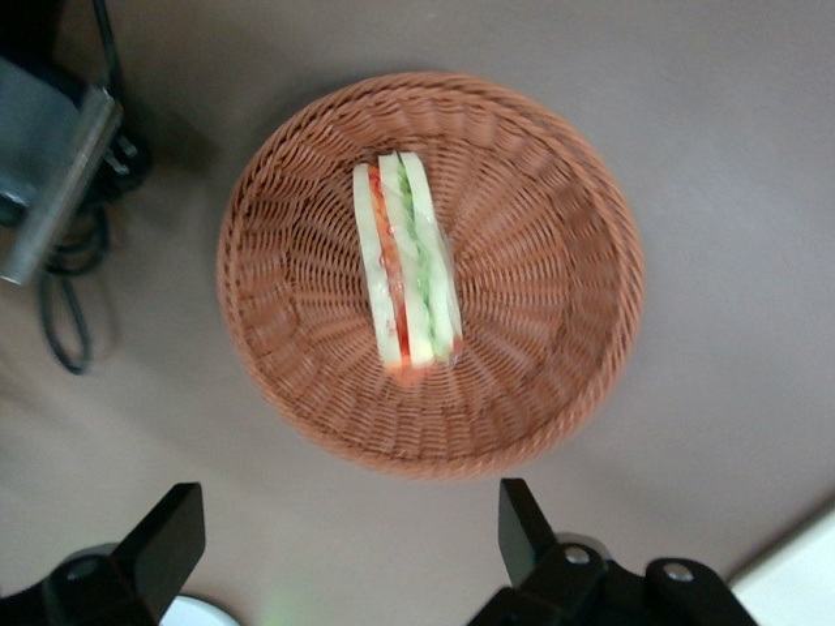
1. Operator question: is the round reddish-brown basket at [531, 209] on the right of the gripper?
Yes
2. Up or down in my own frame, to aim at the round reddish-brown basket?
That's a move up.
3. how far do the fingers have to go forward to get to the round reddish-brown basket
8.4 inches more.
